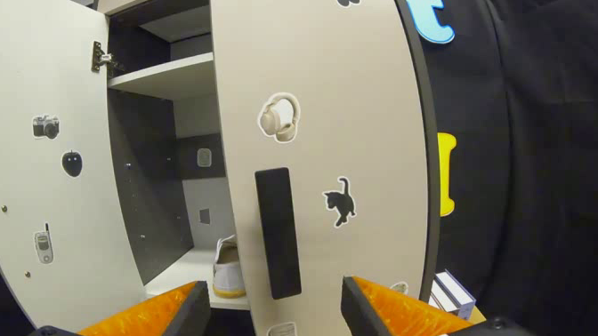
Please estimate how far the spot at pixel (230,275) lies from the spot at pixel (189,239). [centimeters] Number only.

28.0

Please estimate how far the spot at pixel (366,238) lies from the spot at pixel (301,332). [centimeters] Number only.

19.2

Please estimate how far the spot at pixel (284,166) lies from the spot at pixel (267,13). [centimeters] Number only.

22.2

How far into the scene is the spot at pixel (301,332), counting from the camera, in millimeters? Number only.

366

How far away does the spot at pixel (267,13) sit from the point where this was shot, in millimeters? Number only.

311

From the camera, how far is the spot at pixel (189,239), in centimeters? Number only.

68.6

